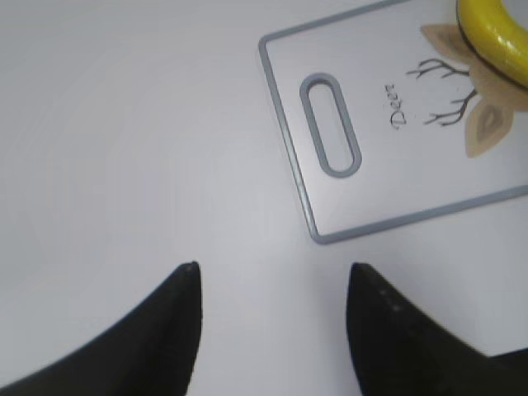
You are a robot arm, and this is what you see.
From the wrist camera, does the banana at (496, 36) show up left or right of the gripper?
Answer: Right.
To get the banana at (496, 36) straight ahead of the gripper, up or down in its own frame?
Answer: Move up.
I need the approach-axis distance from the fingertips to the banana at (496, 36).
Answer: Around 27.8 centimetres forward.
